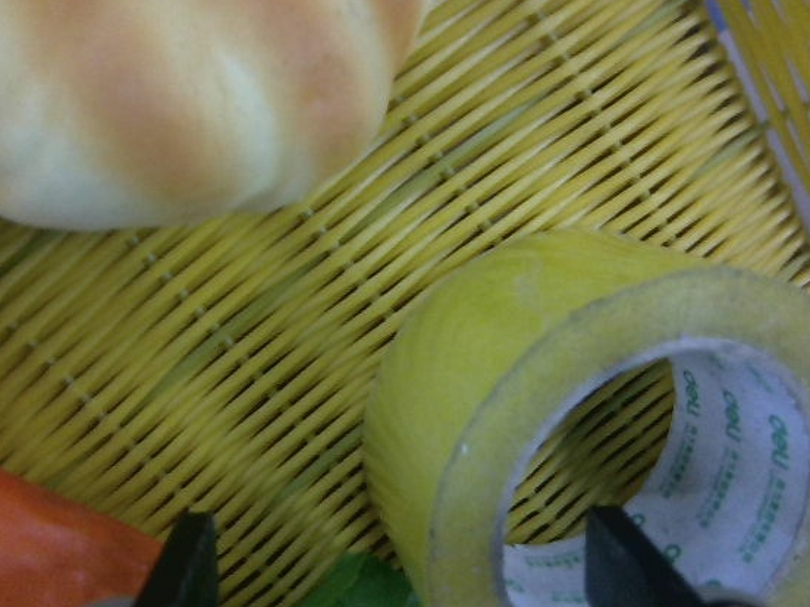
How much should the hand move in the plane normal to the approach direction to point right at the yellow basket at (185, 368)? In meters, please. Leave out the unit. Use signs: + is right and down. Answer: [-0.052, -0.035]
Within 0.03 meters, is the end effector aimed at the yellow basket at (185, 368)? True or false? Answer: False.
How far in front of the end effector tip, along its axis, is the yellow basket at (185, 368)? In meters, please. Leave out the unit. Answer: 0.014
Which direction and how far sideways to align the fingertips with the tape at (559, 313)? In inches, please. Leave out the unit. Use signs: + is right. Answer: +1.2
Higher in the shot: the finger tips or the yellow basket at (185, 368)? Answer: The yellow basket at (185, 368).
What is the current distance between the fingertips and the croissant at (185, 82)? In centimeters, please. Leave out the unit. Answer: 11.1
